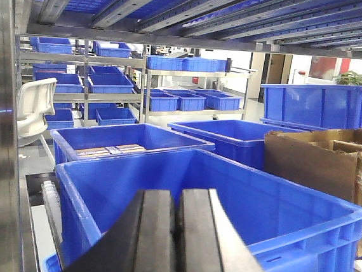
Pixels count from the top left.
**Work out how far the cardboard box at (317, 161) is from the large blue bin at (304, 205). Round it.**
24 cm

**What's the camera's distance to the large blue bin at (304, 205)? Round it.**
48 cm

**How far does point (339, 207) lie from the point of view of this shot? Round it.**
44 cm

**Straight-line distance, point (359, 236) to point (247, 10)? Round it.**
59 cm

**how much farther is the cardboard box at (317, 161) compared to point (359, 236)
Round it.**
28 cm

**Compare the depth of point (154, 207) and point (350, 6). Which is farther?**
point (350, 6)

**Can you tell how far point (94, 191) is from the camera? Round it.**
65 cm

**If I'm looking through this camera, how far away is point (247, 10)? Round it.**
79 cm

